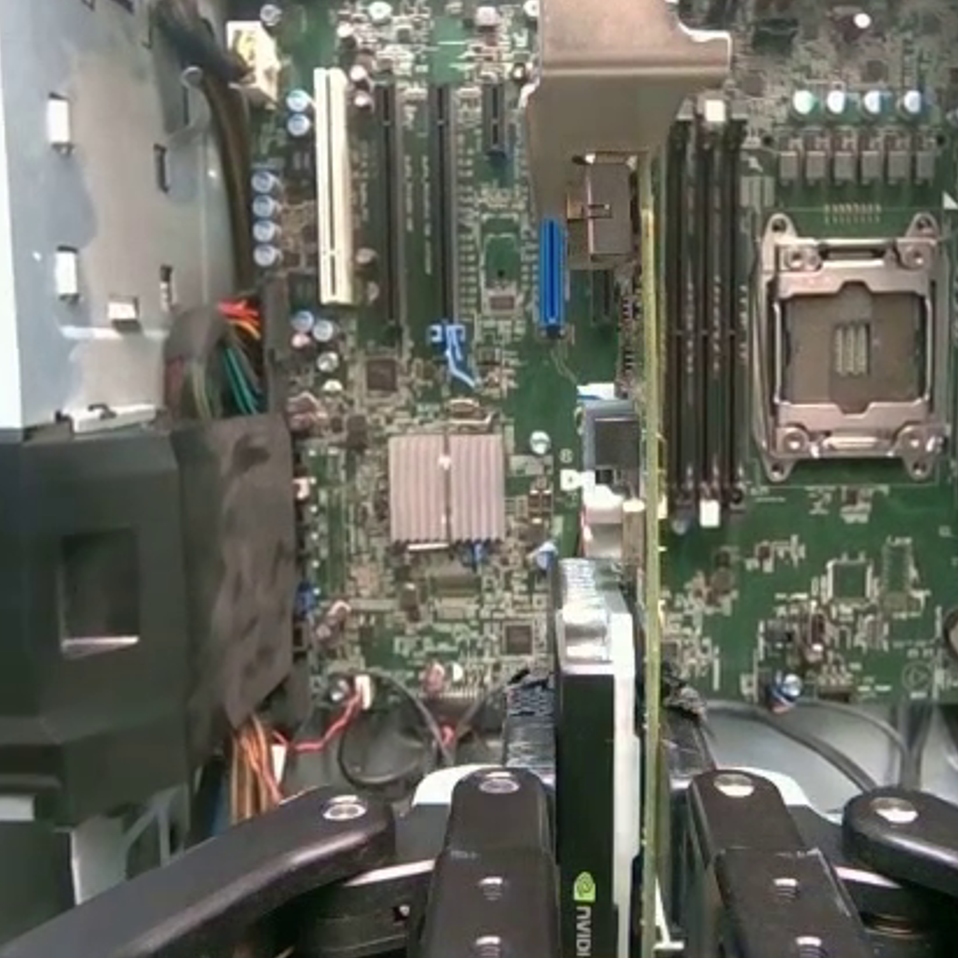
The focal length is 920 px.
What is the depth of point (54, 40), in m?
0.232
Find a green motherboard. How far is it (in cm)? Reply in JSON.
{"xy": [870, 122], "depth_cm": 34.6}
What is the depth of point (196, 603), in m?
0.257
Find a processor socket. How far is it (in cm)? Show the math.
Pixel: (849, 308)
Opposite edges: (849, 238), (849, 456)
Size in pixels = 456 − 238 = 218 px
True size ≈ 8.4 cm
Distance = focal length × true size / size in pixels = 920 × 8.4 / 218 = 35.4 cm
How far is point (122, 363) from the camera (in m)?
0.265
